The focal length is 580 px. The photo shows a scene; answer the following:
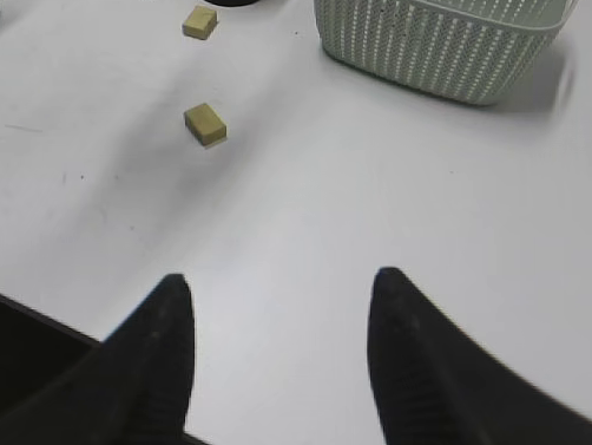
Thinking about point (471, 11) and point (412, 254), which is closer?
point (412, 254)

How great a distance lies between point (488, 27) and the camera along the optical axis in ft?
1.352

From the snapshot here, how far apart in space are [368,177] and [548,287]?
0.143m

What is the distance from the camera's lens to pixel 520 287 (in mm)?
383

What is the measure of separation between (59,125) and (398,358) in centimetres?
41.1

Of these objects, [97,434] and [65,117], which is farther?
[65,117]

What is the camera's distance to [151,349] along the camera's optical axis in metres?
0.088

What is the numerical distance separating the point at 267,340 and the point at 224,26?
31.5 cm

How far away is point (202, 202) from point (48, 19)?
25.9cm

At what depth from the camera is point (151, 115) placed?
0.458m

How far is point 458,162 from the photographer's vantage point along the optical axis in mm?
446

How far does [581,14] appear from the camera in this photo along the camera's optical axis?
22.45 inches

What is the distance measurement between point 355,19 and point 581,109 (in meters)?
0.206

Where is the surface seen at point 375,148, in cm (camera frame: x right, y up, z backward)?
(6.2, 5.8, -45.1)

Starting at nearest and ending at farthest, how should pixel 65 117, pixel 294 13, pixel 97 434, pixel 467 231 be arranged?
1. pixel 97 434
2. pixel 467 231
3. pixel 65 117
4. pixel 294 13

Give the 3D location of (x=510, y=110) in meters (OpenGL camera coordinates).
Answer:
(0.179, 0.094, -0.484)

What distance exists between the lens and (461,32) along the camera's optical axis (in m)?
0.424

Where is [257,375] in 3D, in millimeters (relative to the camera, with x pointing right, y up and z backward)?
(-22, -88, -339)

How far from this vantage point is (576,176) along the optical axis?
17.46 inches

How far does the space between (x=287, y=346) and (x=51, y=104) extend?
0.276 meters

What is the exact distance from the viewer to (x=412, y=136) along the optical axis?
46.1cm

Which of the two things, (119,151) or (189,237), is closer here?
(189,237)

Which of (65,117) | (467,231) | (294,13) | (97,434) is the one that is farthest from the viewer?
(294,13)
